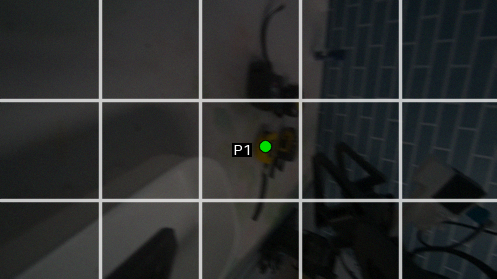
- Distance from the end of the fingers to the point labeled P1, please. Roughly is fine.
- about 0.27 m
